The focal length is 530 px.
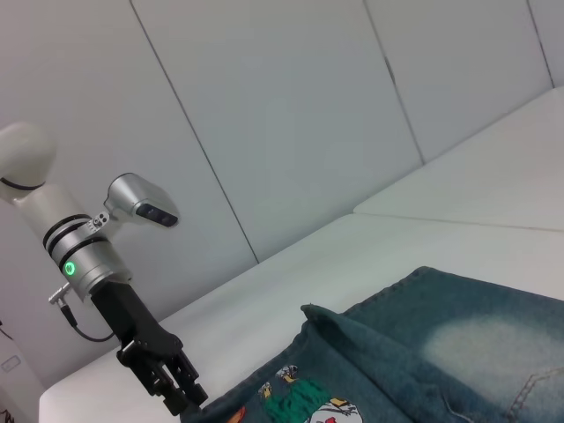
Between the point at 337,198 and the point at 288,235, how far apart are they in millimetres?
120

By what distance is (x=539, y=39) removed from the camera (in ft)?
3.764

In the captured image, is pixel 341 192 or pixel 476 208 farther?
pixel 341 192

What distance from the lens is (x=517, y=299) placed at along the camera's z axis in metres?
0.504

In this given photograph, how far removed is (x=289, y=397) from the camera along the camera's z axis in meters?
0.516

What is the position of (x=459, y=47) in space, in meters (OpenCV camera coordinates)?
(0.345, -0.330, 1.076)

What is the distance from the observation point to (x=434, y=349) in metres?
0.493

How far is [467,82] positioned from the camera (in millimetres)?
1094

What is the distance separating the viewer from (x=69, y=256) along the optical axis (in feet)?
1.837

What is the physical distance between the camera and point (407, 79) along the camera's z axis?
3.406 ft

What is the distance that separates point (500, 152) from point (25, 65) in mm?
781

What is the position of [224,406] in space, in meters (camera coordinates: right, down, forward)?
(-0.064, 0.198, 0.546)

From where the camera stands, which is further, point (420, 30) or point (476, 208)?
point (420, 30)

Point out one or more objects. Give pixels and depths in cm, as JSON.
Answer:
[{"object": "small green light", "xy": [70, 269], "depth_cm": 55.5}]

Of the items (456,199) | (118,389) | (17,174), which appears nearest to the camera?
(17,174)

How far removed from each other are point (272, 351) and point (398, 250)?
9.23 inches

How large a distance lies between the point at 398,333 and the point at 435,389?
13.8 cm

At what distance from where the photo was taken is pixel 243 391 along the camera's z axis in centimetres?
55.7
